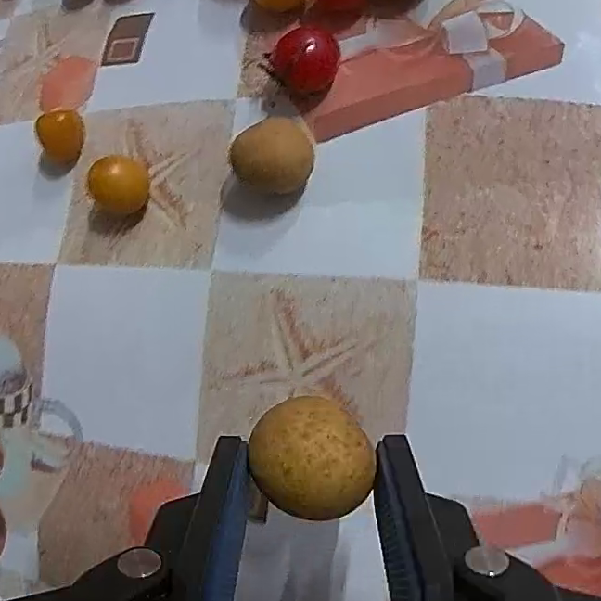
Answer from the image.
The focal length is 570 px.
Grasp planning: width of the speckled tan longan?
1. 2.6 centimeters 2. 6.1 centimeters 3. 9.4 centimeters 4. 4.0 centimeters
1
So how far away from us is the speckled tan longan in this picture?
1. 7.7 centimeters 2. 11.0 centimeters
2
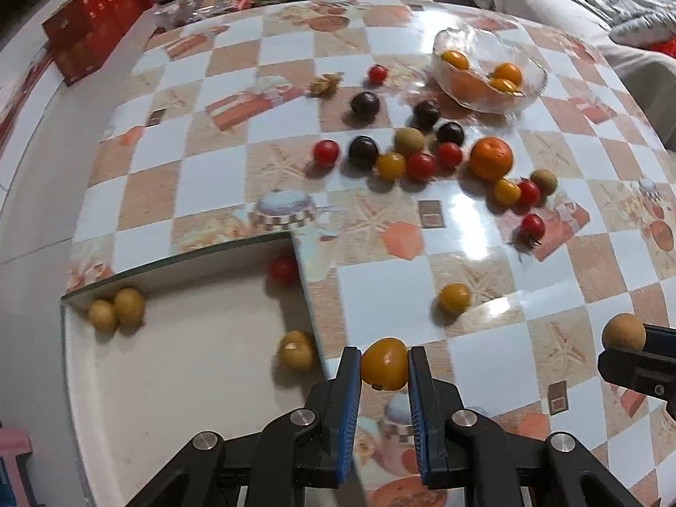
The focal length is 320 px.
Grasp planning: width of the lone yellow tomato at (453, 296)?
2.4 centimeters
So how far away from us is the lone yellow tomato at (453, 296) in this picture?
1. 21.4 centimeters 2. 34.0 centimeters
1
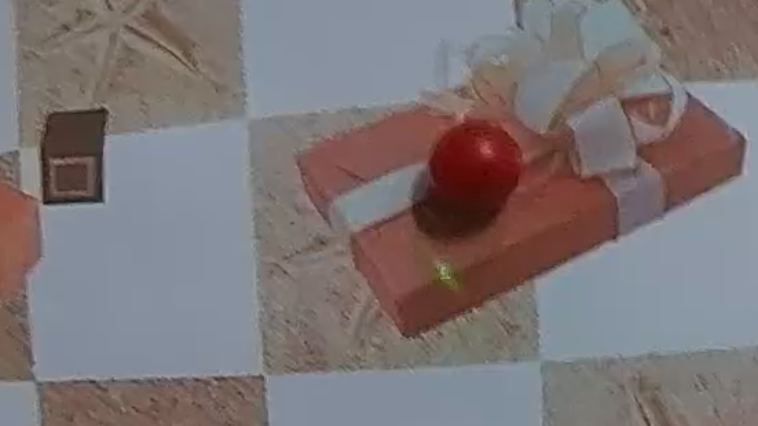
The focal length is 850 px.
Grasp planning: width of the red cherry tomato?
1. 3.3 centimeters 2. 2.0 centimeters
2
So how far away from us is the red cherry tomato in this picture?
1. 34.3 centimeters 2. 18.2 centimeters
2
